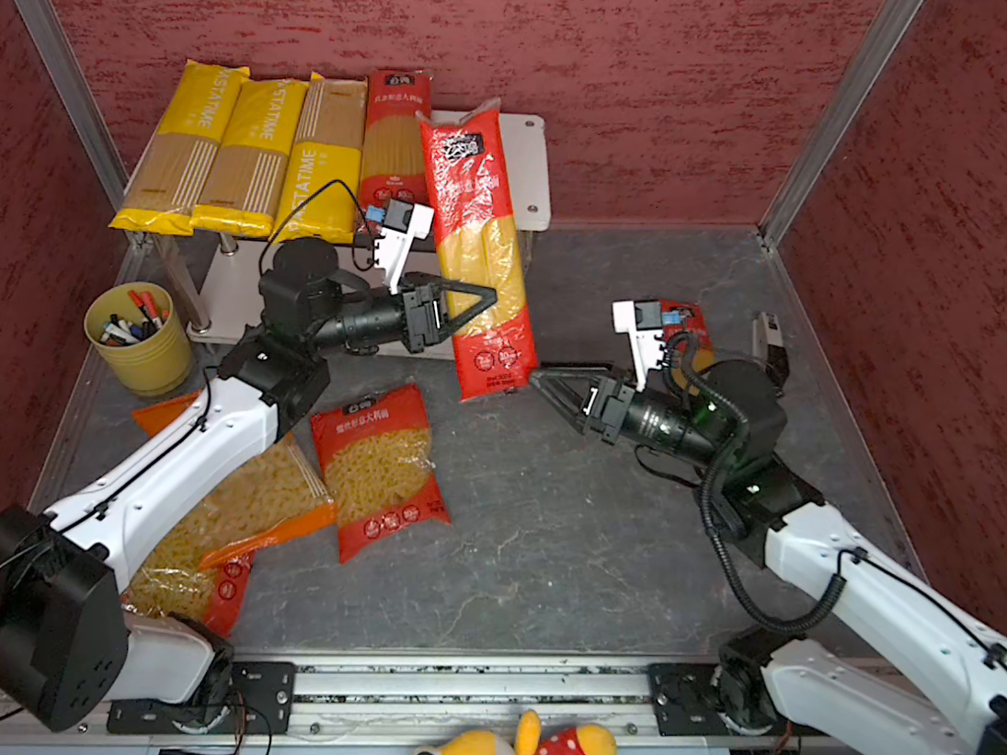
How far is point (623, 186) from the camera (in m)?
1.19
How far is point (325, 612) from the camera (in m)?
0.81
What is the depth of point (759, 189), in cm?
120.6
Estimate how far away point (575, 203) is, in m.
1.23
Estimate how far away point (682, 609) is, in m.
0.82
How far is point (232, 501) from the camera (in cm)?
86.7
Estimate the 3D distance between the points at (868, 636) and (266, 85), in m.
0.85
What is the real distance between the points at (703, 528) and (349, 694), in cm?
45.5
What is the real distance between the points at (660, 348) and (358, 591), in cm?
48.3
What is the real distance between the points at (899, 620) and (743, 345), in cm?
64.1
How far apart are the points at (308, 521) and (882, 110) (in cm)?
101.0
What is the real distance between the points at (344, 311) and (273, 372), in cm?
9.0
